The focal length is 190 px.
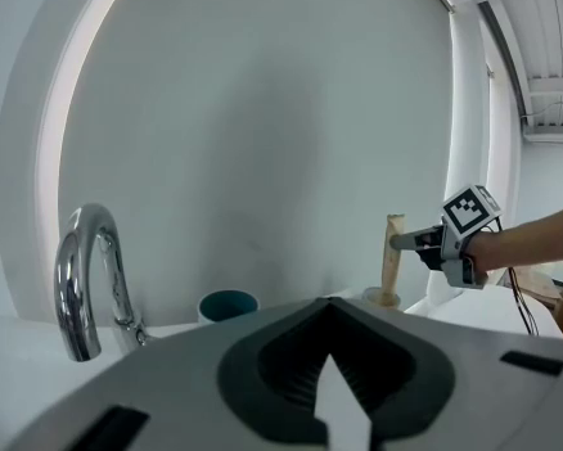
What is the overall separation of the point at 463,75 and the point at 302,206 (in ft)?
3.975

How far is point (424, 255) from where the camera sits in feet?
0.930

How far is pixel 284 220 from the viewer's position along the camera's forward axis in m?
0.480

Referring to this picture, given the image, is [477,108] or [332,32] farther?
[477,108]

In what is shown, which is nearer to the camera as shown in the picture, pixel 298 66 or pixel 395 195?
pixel 298 66

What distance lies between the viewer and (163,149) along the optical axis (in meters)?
0.349

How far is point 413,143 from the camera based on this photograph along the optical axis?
0.593 m

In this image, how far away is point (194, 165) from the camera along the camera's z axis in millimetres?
378

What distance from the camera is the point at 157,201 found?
36.9cm

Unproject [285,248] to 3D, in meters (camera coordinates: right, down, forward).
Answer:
(0.011, 0.059, 0.500)

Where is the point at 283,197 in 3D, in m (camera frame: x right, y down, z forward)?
(0.004, -0.067, 0.463)

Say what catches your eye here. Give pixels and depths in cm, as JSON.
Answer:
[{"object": "small pale cup", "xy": [381, 298], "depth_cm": 35.6}]

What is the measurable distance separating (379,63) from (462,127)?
656 millimetres

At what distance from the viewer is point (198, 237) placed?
1.362 feet

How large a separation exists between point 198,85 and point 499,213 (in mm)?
591

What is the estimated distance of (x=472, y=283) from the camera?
0.693 feet

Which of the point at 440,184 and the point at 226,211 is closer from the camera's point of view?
the point at 226,211

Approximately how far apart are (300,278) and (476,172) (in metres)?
0.992
